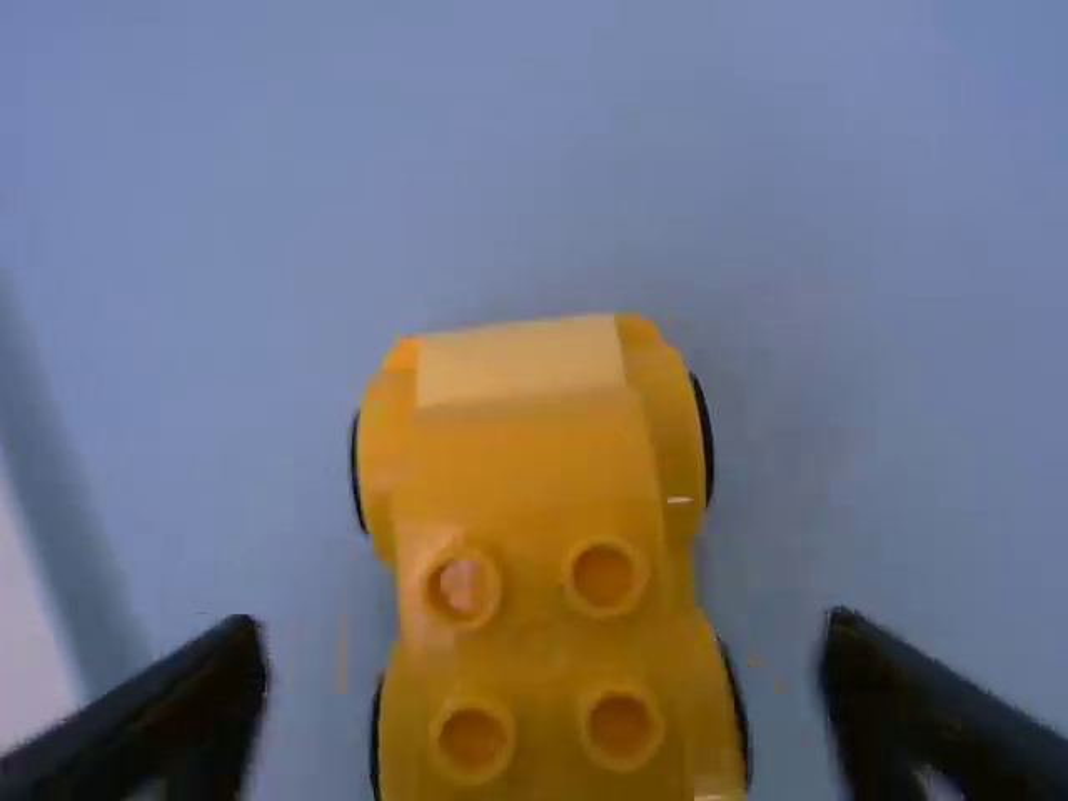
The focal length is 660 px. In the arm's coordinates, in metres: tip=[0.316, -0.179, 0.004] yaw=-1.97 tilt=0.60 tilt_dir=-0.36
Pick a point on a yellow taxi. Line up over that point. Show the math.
Yellow taxi: at (524, 486)
Going straight down, the gripper lands at: (540, 648)
Error right in the picture ≈ -0.001 m
Error up in the picture ≈ 0.023 m
Picture right, in the arm's axes = (cos(yaw), sin(yaw)) = (cos(-1.97), sin(-1.97)) = (-0.389, -0.921)
Picture up, in the arm's axes = (-sin(yaw), cos(yaw)) = (0.921, -0.389)
Move = error right × picture right + error up × picture up = -0.001 × (-0.389, -0.921) + 0.023 × (0.921, -0.389) = (0.022, -0.008) m
Goal = tip + move = (0.316, -0.179) + (0.022, -0.008) = (0.338, -0.187) m
Distance to move = √(0.022² + (-0.008)²) = 0.023 m
Already lined up (within 0.02 m)? 0.023 ≥ 0.02, so no
